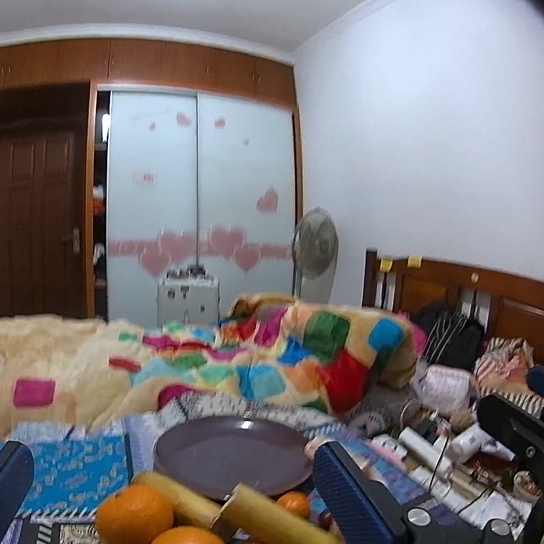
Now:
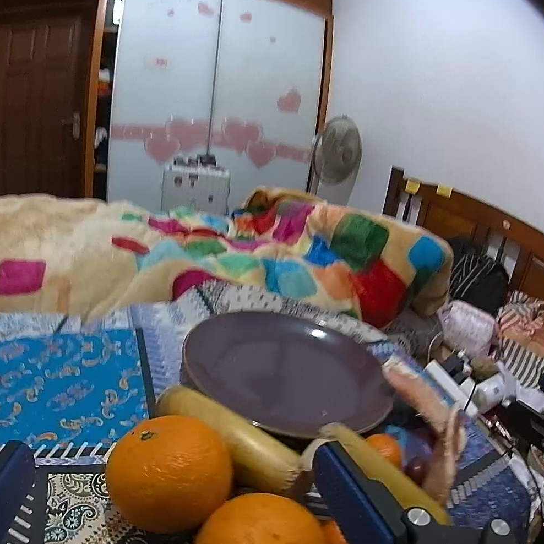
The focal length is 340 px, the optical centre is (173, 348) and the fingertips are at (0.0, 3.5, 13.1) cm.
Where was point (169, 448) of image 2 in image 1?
[129, 499]
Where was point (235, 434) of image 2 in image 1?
[179, 497]
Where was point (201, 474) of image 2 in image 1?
[147, 513]
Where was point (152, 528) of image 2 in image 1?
out of view
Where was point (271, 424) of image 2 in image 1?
[209, 491]
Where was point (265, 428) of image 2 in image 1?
[203, 493]
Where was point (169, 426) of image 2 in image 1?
[132, 489]
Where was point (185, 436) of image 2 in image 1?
[140, 493]
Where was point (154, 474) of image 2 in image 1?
[119, 513]
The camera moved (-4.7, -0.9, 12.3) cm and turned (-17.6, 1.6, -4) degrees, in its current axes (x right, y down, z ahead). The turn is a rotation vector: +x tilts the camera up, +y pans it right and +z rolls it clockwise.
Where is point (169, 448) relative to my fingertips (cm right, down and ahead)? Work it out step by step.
Same point in image 1: (129, 499)
Lens distortion: too large to triangulate
Depth ~ 15.6 cm
Right of the camera = (x - centre x) * depth / focal length = (169 - 173) * 15.6 / 340 = -0.2 cm
Down from the camera = (y - centre y) * depth / focal length = (448 - 348) * 15.6 / 340 = 4.6 cm
From the fingertips = (right, down, depth) - fingertips = (-0.2, 4.6, 15.6) - (0.0, 3.5, 13.1) = (-0.2, 1.1, 2.5) cm
Between the fingers? no
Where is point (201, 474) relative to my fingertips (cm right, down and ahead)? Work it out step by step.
Same point in image 1: (147, 513)
Lens distortion: too large to triangulate
Depth ~ 14.9 cm
Right of the camera ~ 1.3 cm
Down from the camera ~ 5.9 cm
From the fingertips = (right, down, depth) - fingertips = (1.3, 5.9, 14.9) - (0.0, 3.5, 13.1) = (1.3, 2.4, 1.8) cm
Between the fingers? no
